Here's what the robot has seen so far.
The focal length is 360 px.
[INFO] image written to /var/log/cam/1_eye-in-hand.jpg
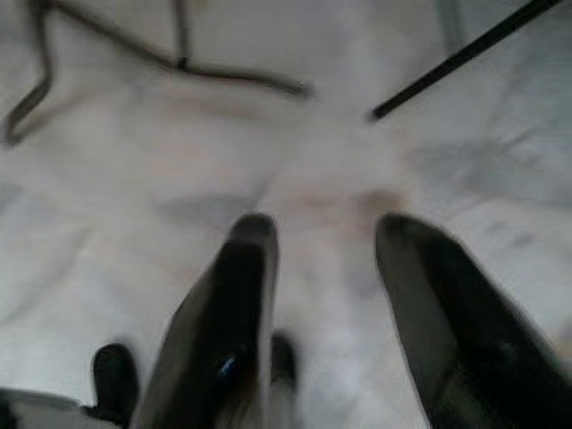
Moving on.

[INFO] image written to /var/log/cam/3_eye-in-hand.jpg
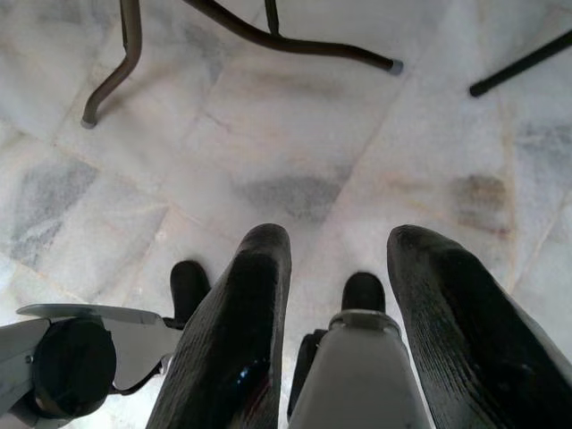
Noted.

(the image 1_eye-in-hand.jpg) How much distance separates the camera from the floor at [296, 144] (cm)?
73.5 centimetres
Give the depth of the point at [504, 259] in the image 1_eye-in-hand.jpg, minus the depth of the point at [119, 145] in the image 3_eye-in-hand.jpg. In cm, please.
-10.3 centimetres
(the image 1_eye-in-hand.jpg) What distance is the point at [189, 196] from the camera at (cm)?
72.6 centimetres
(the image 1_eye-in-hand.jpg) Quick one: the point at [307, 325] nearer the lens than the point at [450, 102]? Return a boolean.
True
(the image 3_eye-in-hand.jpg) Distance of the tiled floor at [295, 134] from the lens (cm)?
68.3 centimetres
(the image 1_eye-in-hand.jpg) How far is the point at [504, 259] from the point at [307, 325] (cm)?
37.1 centimetres
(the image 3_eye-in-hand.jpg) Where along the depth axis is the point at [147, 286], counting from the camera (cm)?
69.5 centimetres
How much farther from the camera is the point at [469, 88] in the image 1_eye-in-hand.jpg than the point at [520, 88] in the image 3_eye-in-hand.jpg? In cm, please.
10.9 centimetres
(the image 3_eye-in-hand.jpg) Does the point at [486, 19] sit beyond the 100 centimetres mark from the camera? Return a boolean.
False
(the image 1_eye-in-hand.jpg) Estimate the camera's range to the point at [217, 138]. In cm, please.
74.7 centimetres
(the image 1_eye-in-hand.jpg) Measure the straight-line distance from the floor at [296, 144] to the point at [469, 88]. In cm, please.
37.7 centimetres
